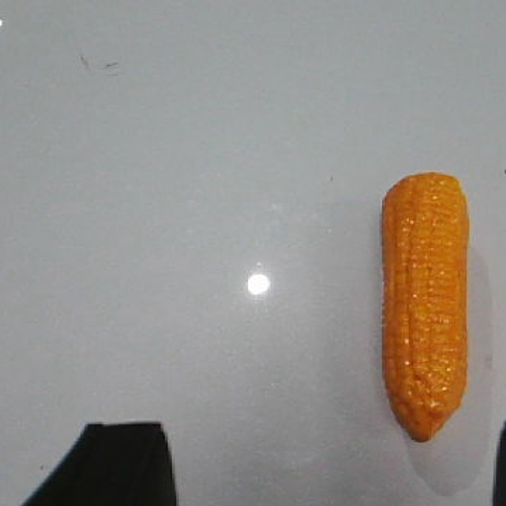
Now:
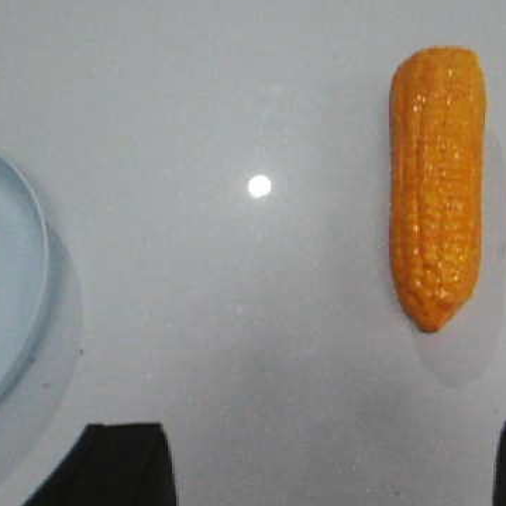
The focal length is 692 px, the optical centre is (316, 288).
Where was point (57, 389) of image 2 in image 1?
hidden
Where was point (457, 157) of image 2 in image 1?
[443, 274]
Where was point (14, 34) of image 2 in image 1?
[36, 158]
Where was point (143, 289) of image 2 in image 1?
[148, 398]
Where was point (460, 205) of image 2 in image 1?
[446, 319]
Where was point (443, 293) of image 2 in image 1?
[433, 403]
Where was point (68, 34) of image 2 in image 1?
[85, 158]
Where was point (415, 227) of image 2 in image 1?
[405, 340]
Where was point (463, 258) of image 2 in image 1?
[450, 369]
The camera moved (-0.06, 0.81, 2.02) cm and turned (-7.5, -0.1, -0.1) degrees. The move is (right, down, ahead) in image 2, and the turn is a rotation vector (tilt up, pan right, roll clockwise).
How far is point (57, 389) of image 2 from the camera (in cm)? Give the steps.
In image 1: hidden, so can't triangulate
Estimated depth ≈ 31.8 cm
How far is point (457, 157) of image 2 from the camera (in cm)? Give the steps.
In image 1: (443, 274)
Lens distortion: small
With the camera's turn undone = (443, 274) rotated by (7.5, 0.1, 0.1) degrees = (446, 183)
Parallax in y = 183 − 157 = 26 px
Pixels from centre = 183 − 288 = -105 px
Depth = (focal length × move down − pixels from centre × move ahead) / parallax = (692 × 0.81 − (-105) × 2.02) / 26 = (560.52 − (-212.1)) / 26 = 772.62 / 26 = 29.7 cm
